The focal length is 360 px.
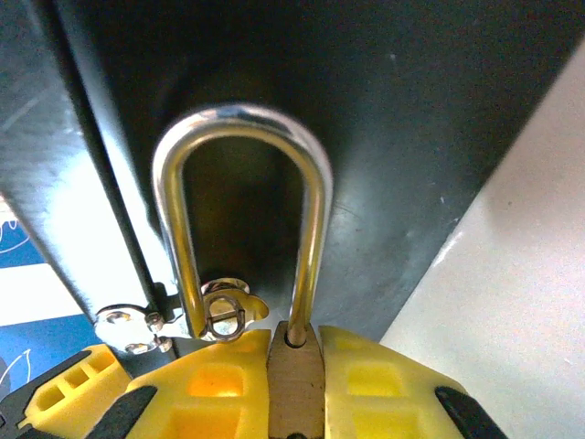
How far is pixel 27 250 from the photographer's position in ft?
2.251

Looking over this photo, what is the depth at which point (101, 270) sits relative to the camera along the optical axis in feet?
0.254

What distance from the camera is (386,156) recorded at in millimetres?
65

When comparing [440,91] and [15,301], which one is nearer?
[440,91]

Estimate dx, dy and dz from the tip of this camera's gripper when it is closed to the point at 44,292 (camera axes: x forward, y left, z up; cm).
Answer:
(57.1, 46.2, -10.2)

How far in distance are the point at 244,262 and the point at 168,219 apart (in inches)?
1.09

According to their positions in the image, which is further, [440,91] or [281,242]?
[281,242]

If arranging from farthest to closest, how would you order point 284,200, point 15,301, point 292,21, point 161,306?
point 15,301
point 161,306
point 284,200
point 292,21

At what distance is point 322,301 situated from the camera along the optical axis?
10.8cm

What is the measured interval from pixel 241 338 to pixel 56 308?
72.2 centimetres

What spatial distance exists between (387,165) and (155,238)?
0.049 metres

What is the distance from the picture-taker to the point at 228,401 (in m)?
0.060

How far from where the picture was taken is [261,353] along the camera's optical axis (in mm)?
78

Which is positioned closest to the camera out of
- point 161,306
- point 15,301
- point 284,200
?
point 284,200

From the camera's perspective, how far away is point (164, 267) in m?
0.082

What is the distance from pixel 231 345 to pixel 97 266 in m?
0.034

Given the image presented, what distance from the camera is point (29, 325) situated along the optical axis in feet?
2.087

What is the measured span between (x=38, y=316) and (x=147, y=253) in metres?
0.729

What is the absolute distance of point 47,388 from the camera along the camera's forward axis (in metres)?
0.162

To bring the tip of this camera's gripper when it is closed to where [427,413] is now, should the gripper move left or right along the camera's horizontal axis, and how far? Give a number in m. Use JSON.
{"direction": "right", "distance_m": 0.021}

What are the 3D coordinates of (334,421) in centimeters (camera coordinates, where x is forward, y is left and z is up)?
(5.6, -0.7, -3.2)

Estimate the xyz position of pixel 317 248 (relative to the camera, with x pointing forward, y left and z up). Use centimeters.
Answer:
(6.6, -0.5, -0.5)

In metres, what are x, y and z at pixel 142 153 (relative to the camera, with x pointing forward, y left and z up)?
(0.057, 0.024, 0.011)

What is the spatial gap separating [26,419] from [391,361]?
16.0 cm

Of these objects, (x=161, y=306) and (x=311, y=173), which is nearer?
(x=311, y=173)

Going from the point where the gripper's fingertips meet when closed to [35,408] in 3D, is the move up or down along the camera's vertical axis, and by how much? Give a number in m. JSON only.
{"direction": "down", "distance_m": 0.047}

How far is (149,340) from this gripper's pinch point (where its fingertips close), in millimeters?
40
